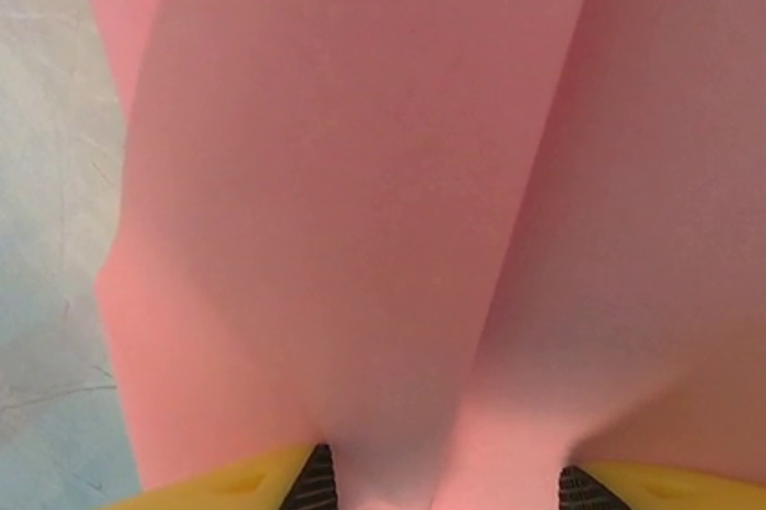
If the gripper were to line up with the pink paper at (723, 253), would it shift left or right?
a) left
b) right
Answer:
b)
